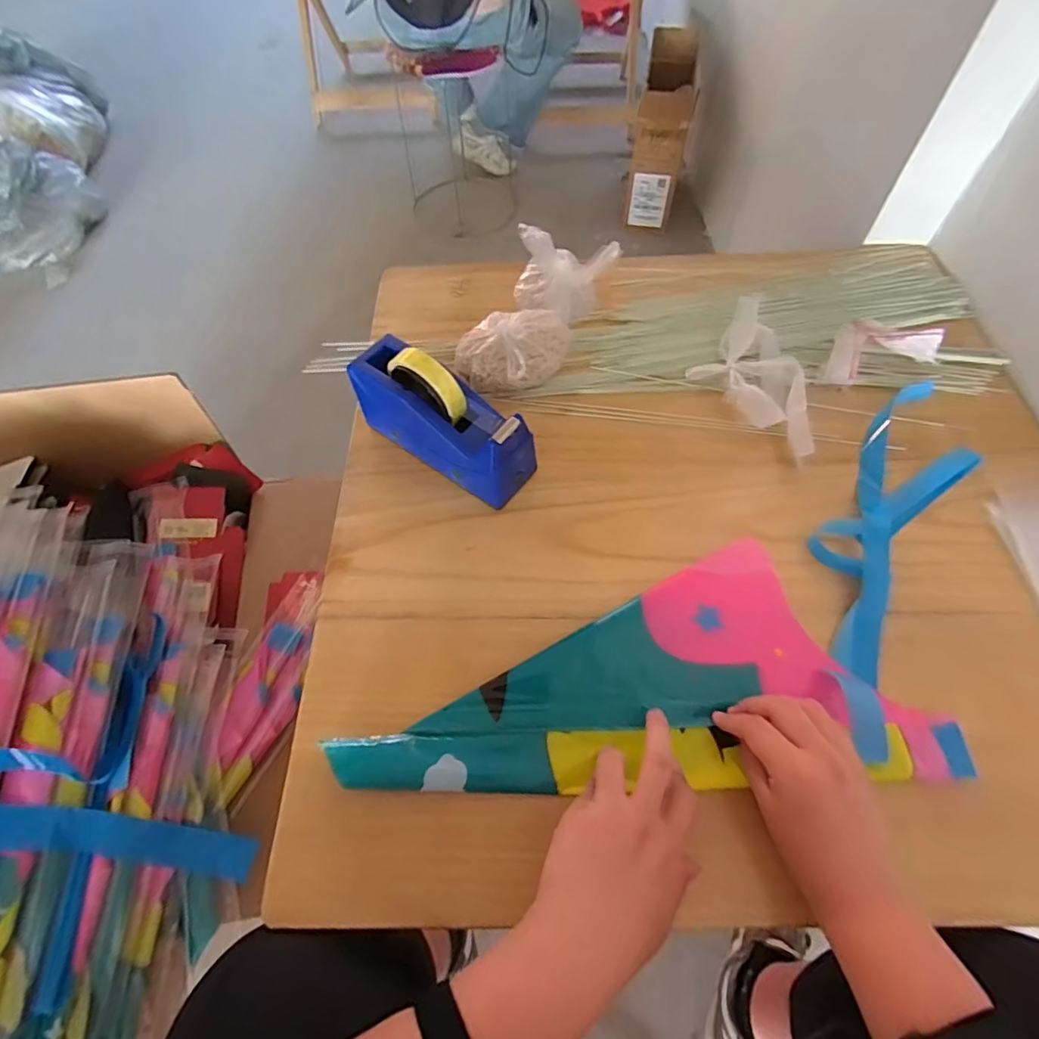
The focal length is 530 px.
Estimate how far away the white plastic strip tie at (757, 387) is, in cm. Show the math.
Opposite edges: (692, 367), (812, 454)
Actual size ≈ 17.2 cm
Size in the image = √((812 − 692)² + (454 − 367)²) = 148 px
Distance = focal length × actual size ÷ size in the image = 530 × 17.2 ÷ 148 = 61.6 cm
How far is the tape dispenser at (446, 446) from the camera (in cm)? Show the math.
Opposite edges: (351, 361), (530, 478)
Actual size ≈ 22.7 cm
Size in the image = √((530 − 351)² + (478 − 361)²) = 214 px
Distance = focal length × actual size ÷ size in the image = 530 × 22.7 ÷ 214 = 56.2 cm
